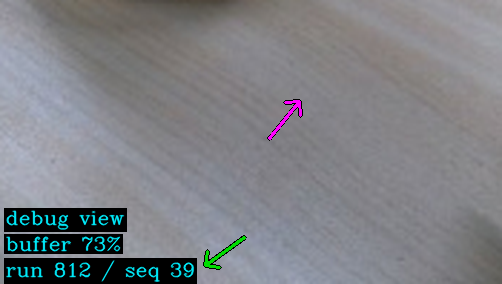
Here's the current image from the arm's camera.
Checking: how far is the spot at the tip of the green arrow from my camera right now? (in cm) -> 12.8cm.
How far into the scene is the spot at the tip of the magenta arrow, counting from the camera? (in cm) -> 15.0cm.
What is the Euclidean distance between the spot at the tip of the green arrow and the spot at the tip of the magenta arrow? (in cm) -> 4.6cm.
